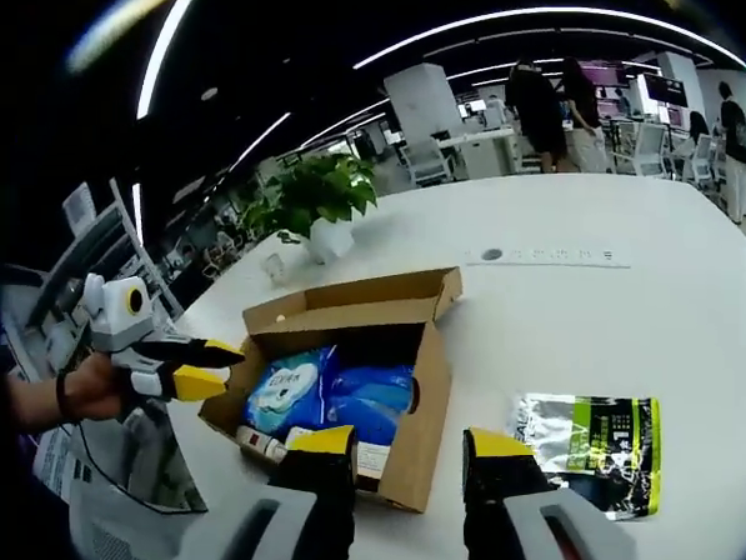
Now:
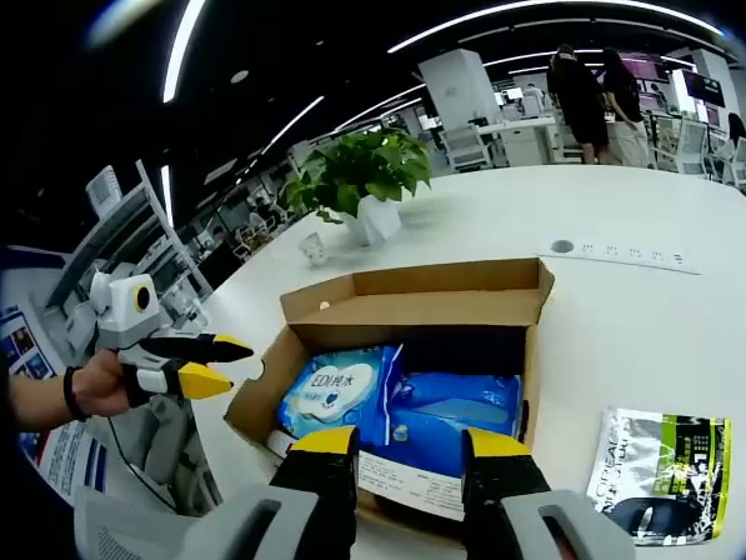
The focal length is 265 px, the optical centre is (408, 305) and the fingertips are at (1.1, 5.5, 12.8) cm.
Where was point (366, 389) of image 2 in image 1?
[309, 382]
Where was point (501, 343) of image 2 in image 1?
[408, 337]
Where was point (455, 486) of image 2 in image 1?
[373, 451]
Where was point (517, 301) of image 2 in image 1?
[423, 304]
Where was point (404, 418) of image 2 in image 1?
[335, 402]
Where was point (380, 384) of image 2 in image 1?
[318, 377]
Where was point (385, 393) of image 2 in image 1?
[321, 383]
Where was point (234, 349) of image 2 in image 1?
[224, 354]
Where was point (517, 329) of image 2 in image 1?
[417, 325]
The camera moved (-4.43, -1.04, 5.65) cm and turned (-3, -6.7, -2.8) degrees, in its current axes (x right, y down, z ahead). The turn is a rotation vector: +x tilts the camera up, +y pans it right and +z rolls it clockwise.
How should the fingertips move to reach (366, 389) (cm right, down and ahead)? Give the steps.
Match in image 1: (309, 382)
Lens distortion: too large to triangulate
Depth ≈ 23.6 cm
Right of the camera ≈ -3.9 cm
Down from the camera ≈ 7.8 cm
From the fingertips = (right, down, depth) - fingertips = (-3.9, 7.8, 23.6) - (1.1, 5.5, 12.8) = (-5.0, 2.3, 10.8) cm
Would closing now pinch that exact spot? no
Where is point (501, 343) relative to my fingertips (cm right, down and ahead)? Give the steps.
Match in image 1: (408, 337)
Lens distortion: too large to triangulate
Depth ≈ 19.6 cm
Right of the camera ≈ 7.2 cm
Down from the camera ≈ 2.9 cm
From the fingertips = (right, down, depth) - fingertips = (7.2, 2.9, 19.6) - (1.1, 5.5, 12.8) = (6.1, -2.6, 6.8) cm
Would closing now pinch that exact spot? no
